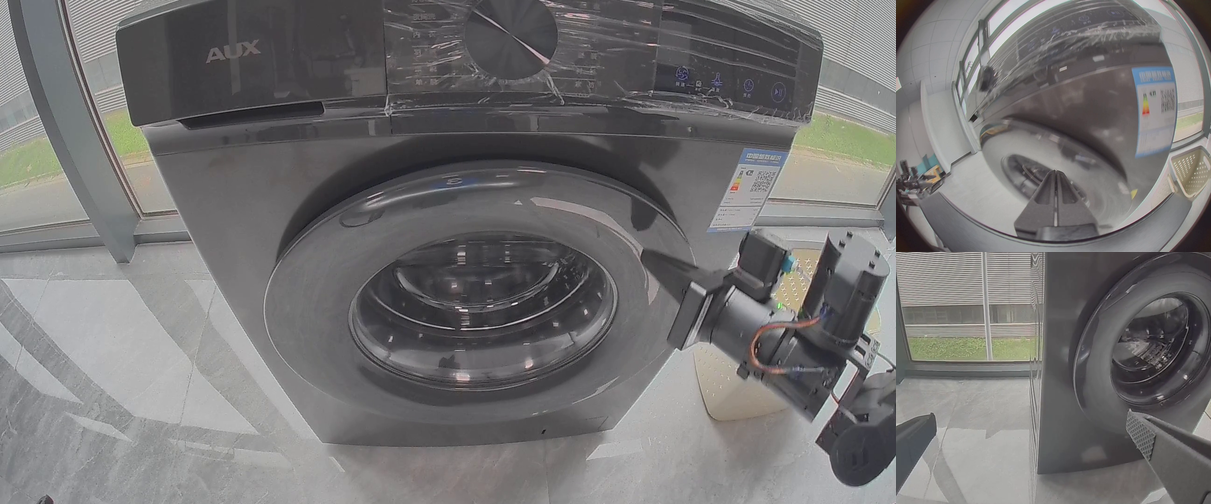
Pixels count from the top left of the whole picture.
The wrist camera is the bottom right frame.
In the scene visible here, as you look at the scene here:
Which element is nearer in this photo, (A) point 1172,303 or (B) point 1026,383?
(A) point 1172,303

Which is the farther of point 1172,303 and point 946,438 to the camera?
point 946,438

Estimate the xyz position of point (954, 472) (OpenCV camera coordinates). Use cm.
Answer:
(-32.1, 34.2, 65.6)

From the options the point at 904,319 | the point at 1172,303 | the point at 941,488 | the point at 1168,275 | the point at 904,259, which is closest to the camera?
the point at 1168,275

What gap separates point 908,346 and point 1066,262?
109.6 cm

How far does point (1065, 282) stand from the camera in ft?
1.089

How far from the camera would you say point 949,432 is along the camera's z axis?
0.792m

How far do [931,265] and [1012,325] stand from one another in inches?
20.34

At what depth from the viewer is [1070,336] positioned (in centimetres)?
39.9

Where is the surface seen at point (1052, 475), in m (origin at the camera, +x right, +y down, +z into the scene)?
(0.001, 0.333, 0.700)

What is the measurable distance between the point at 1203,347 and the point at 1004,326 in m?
0.876

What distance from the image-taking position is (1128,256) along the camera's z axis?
32.2cm

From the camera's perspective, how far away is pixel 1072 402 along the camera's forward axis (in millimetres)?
502

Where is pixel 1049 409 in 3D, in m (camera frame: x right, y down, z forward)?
(-0.010, 0.076, 0.504)

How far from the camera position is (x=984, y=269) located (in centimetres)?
83.5

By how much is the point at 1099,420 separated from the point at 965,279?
2.789ft

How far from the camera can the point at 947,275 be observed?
822mm

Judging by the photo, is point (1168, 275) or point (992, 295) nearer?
point (1168, 275)

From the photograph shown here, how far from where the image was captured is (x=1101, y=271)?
0.331 metres

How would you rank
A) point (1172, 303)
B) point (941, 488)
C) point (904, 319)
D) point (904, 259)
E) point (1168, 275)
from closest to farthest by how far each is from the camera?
point (1168, 275), point (1172, 303), point (941, 488), point (904, 259), point (904, 319)

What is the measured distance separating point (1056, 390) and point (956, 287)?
0.772m

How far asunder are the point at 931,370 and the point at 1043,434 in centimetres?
82.5

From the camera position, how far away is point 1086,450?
63.4 cm
